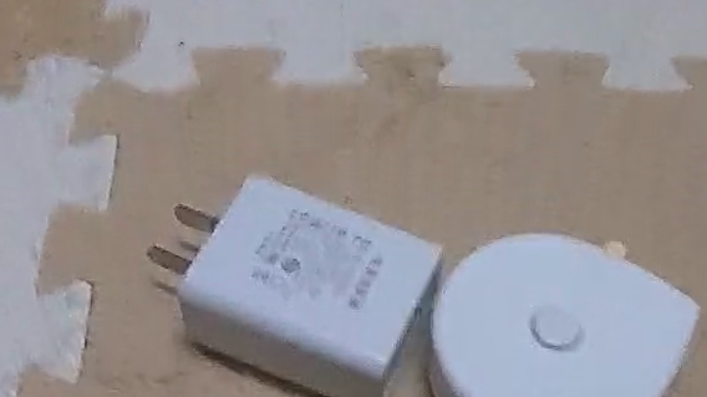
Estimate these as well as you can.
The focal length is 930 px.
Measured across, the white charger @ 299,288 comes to 49 mm.
